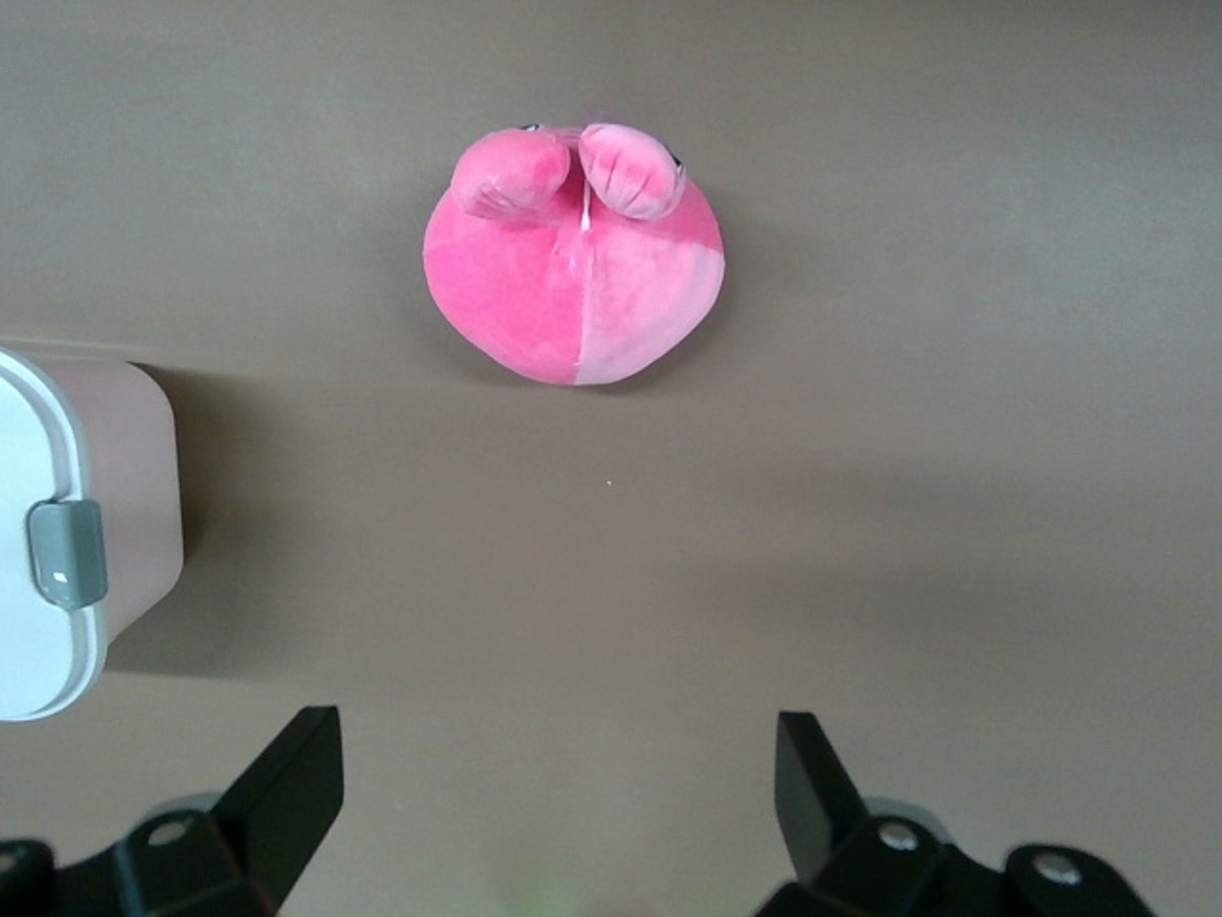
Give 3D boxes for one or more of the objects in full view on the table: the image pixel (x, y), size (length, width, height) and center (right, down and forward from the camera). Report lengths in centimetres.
- pink plush toy: [562, 255], [17.0, 13.2, 19.1], [-1.9, -11.2, 44.3] cm

